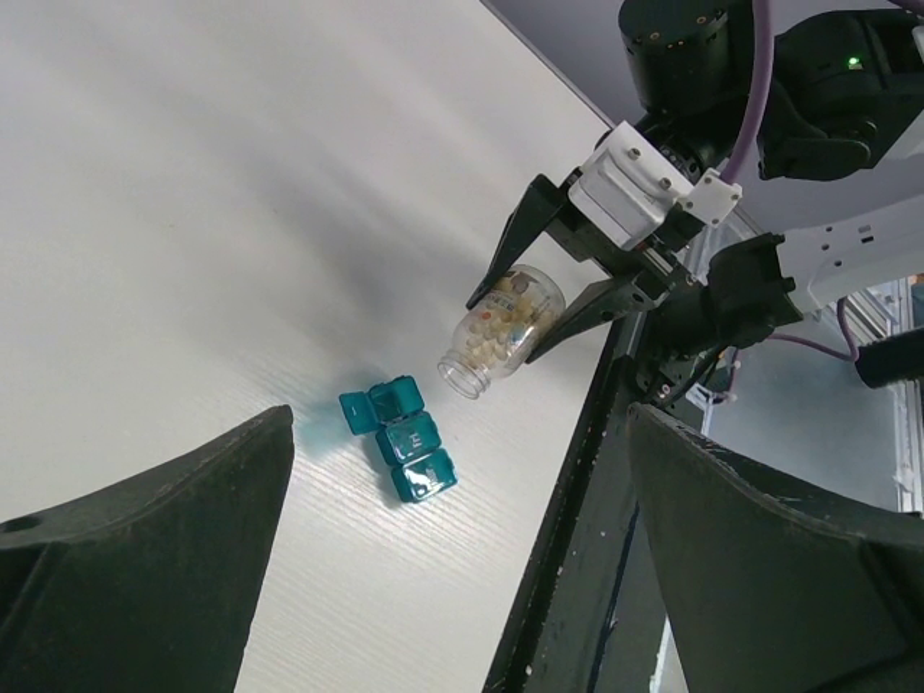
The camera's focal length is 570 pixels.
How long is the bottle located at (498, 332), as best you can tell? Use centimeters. 10.0 cm
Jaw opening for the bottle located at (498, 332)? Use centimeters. 4.7 cm
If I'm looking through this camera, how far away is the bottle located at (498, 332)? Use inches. 14.4 in
